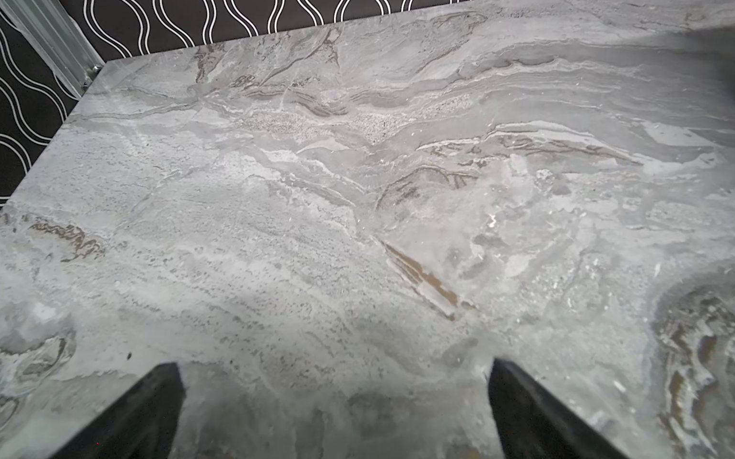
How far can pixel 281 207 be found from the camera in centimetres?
20.5

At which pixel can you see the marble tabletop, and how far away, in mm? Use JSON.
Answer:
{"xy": [282, 178], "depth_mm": 219}

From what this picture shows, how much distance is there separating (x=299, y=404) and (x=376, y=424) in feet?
0.110

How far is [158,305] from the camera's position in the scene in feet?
0.564

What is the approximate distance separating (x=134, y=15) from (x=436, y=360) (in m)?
0.458

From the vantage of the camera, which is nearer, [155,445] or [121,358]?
[155,445]

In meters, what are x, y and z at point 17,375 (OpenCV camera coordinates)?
(-0.177, 0.069, 0.154)

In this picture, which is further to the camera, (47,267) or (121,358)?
(47,267)

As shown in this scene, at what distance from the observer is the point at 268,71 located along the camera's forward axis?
0.299 m

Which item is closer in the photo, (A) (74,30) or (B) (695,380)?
(B) (695,380)

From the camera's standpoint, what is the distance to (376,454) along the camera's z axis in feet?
0.442

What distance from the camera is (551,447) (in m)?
0.079

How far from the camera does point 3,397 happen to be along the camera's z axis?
149 millimetres

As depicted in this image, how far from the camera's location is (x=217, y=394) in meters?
0.147

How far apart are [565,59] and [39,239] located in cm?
41.8

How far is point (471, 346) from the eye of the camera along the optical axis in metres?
0.155

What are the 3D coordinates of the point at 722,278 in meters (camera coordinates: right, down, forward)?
(0.162, 0.020, 0.168)

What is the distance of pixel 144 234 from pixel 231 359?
0.107 meters
